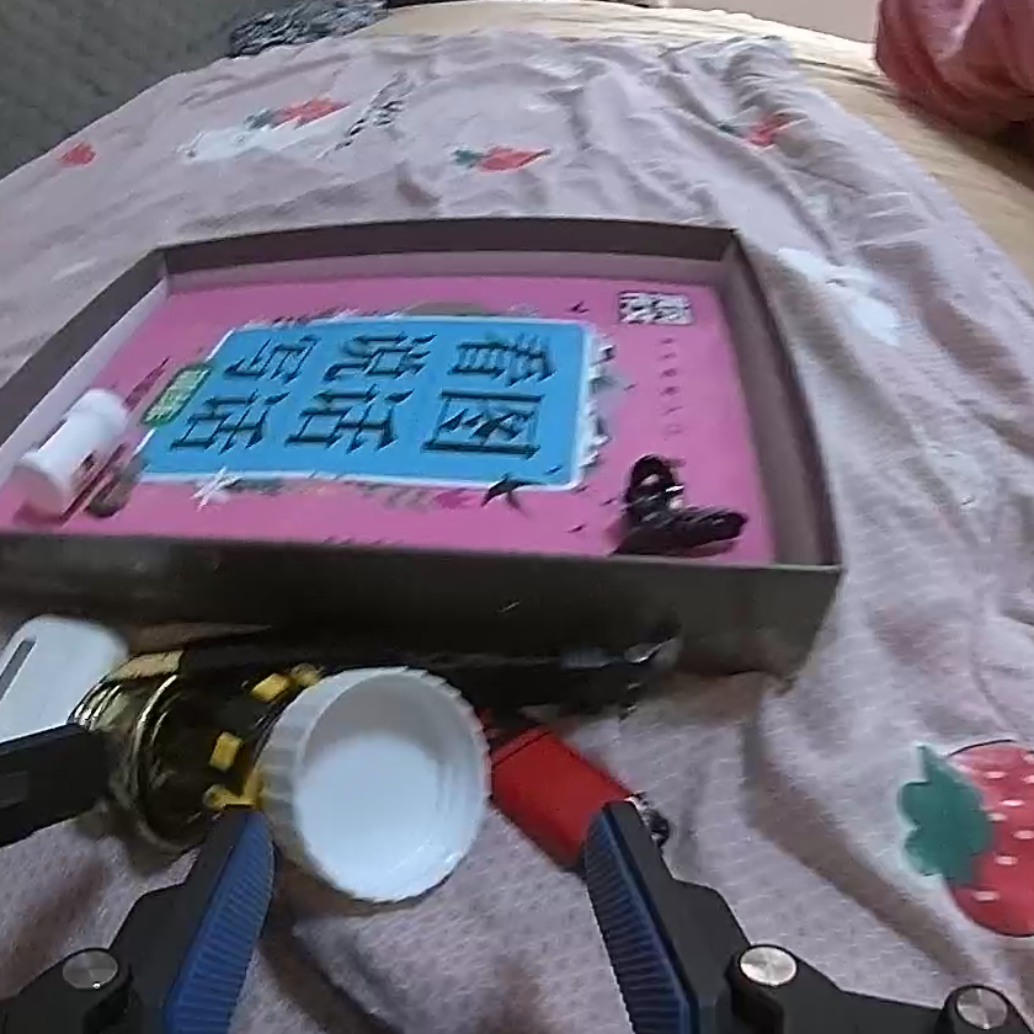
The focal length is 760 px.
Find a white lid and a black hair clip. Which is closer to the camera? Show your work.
White lid: at (377, 762), depth ≈ 16.8 cm
Black hair clip: at (657, 523), depth ≈ 19.4 cm
Compare the depths: 16.8 < 19.4
Closer: white lid
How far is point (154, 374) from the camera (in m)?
0.32
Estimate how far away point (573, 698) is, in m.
0.19
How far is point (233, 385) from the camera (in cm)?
29.8
